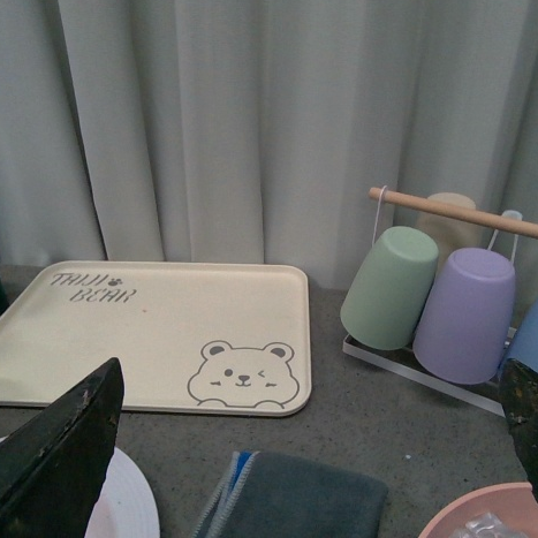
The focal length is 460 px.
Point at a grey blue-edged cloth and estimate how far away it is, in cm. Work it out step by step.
Location: (270, 494)
Edges: (213, 494), (386, 494)
Span in pixels = 386 - 213 = 173 px
Real span ~ 13.7 cm
Depth = focal length * real span / span in pixels = 460 * 13.7 / 173 = 36.4 cm
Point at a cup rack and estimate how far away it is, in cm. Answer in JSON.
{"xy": [400, 362], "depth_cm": 48.7}
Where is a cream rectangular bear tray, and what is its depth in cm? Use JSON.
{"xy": [206, 336], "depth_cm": 54.3}
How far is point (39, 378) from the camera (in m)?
0.485
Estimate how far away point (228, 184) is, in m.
0.582
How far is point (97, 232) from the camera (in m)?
0.646
